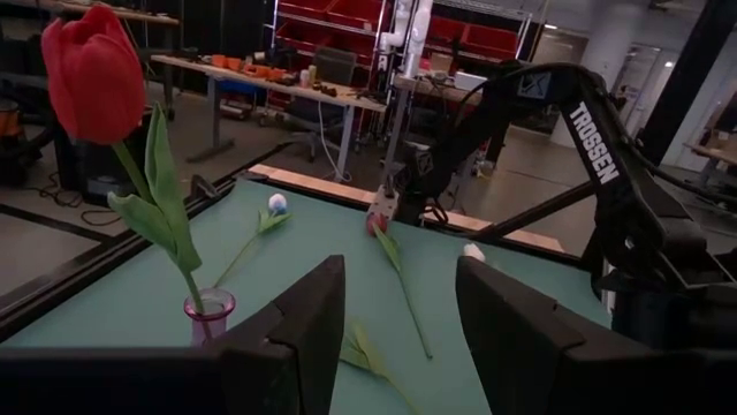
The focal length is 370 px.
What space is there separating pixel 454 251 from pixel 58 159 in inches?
99.99

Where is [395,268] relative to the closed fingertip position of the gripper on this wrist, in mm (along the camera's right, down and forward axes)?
(31, 76, 513)

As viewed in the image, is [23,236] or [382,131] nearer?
[23,236]

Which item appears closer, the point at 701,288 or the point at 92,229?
the point at 701,288

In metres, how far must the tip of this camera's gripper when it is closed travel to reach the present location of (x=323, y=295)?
0.038

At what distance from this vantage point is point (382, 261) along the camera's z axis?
2.082 feet

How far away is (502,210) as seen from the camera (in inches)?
129.22

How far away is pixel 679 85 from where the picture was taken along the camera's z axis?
568 mm

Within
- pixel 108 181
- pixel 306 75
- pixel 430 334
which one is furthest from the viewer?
pixel 306 75

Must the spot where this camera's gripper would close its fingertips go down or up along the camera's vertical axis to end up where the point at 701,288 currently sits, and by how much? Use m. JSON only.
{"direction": "down", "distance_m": 0.040}

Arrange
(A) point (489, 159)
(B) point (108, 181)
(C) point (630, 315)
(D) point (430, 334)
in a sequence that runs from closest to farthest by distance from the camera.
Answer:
(C) point (630, 315)
(D) point (430, 334)
(B) point (108, 181)
(A) point (489, 159)

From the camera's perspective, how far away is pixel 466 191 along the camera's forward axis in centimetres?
354.5

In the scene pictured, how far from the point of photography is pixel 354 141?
3.506 metres

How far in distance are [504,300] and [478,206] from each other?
3.321m

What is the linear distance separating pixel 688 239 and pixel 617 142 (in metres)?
0.105

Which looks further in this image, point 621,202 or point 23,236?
point 23,236

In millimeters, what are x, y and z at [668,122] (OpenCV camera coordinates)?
(476, -141, 589)

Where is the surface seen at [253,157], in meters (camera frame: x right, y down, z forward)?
(-1.087, -0.498, 3.460)

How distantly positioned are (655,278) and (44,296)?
23.72 inches

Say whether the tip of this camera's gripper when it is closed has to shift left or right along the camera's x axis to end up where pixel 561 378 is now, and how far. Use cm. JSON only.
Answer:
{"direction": "right", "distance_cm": 2.0}

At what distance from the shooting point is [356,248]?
658mm

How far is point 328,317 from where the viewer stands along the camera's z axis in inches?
3.10

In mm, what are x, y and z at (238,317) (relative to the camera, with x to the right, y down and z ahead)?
(-163, 132, 460)

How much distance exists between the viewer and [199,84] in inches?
178.02

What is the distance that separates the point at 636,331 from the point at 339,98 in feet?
8.713

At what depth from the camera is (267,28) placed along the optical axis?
12.600 ft

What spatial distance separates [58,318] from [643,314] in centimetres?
57.6
